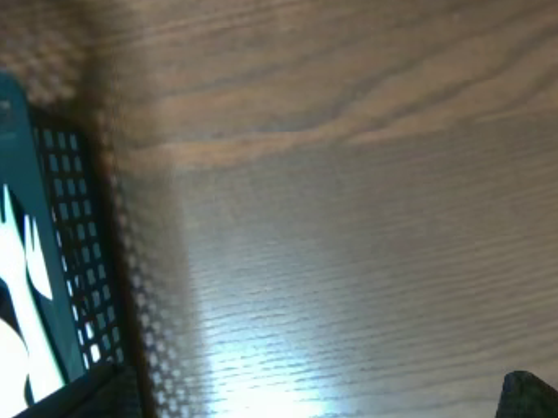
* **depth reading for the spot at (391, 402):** 314 mm.
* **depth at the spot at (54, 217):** 248 mm.
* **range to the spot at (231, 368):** 323 mm.
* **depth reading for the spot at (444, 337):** 307 mm.
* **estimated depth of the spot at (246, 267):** 317 mm.
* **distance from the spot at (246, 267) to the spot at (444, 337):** 125 mm.
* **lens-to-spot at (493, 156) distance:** 296 mm.
